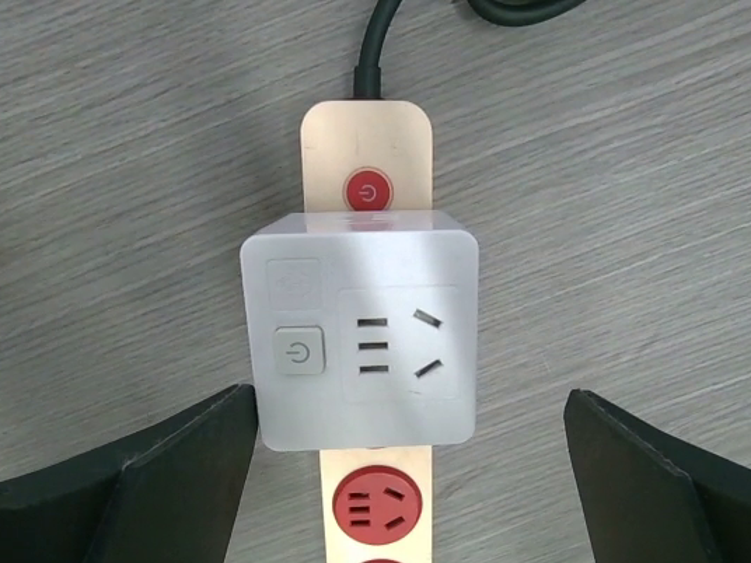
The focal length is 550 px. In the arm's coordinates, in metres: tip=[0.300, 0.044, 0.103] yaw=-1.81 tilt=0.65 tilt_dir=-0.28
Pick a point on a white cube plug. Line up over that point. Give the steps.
White cube plug: pixel (360, 336)
Where the gripper would land: (408, 401)
Offset right in the image ≈ -0.012 m
Offset up in the image ≈ 0.020 m
Image right, in the arm's axes = (cos(yaw), sin(yaw)) = (cos(-1.81), sin(-1.81)) = (-0.237, -0.972)
Image up, in the arm's axes = (-sin(yaw), cos(yaw)) = (0.972, -0.237)
Move = offset right × image right + offset up × image up = -0.012 × (-0.237, -0.972) + 0.020 × (0.972, -0.237) = (0.022, 0.007) m
Target = tip + move = (0.300, 0.044) + (0.022, 0.007) = (0.322, 0.051) m
Length of the move = √(0.022² + 0.007²) = 0.023 m
Lined up before moving (within 0.02 m)? 0.023 ≥ 0.02, so no
